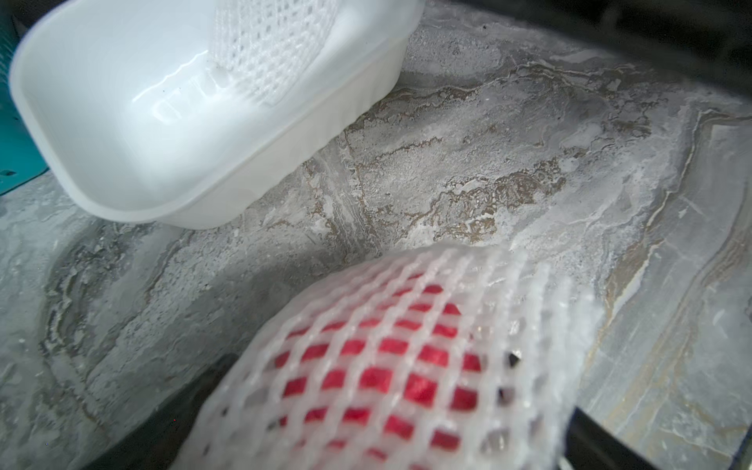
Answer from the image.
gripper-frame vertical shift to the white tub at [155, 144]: Up by 2 inches.
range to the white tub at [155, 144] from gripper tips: 9 inches.
